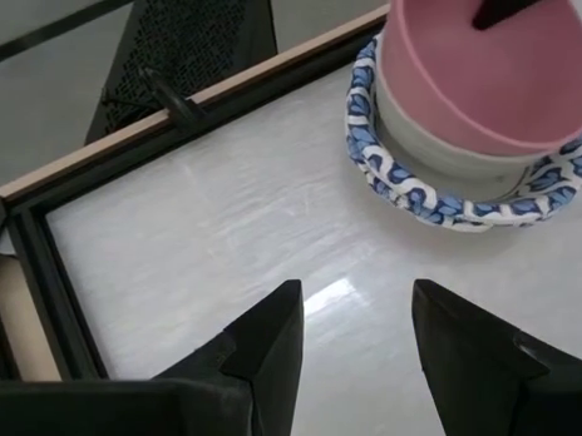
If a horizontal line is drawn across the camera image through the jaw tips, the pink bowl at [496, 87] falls above it.
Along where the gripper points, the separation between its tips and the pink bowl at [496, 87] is 21.4 cm.
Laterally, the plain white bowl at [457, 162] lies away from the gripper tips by 7.6 cm to the right.
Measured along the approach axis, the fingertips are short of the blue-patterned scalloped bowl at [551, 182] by 18.8 cm.
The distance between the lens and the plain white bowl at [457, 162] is 25.6 cm.
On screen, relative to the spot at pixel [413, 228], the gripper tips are lower.
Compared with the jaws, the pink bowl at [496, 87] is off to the right.
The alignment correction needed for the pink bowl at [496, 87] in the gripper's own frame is 11.7 cm to the right and 5.2 cm up.
